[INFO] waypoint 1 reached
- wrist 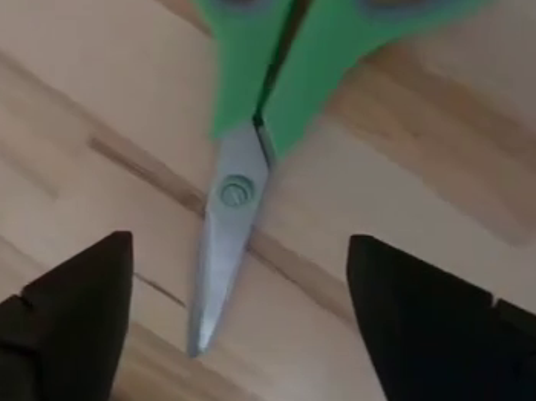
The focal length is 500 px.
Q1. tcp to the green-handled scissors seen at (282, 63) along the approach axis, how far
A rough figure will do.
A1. Looks like 4 cm.

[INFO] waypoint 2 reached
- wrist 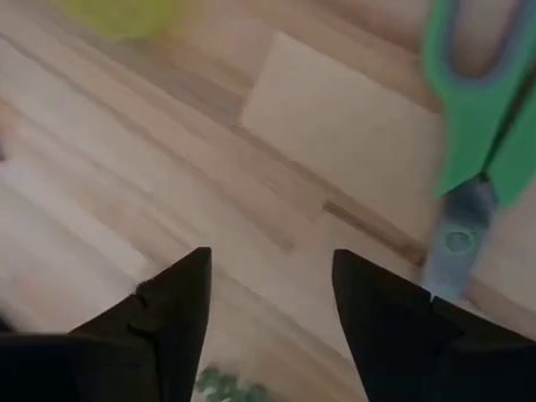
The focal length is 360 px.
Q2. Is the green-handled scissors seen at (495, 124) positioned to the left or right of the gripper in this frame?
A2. The answer is right.

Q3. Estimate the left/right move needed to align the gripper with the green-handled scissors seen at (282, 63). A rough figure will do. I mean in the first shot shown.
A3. 1 cm to the right, approximately.

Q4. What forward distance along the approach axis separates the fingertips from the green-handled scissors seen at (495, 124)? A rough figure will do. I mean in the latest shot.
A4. It's 2 cm.

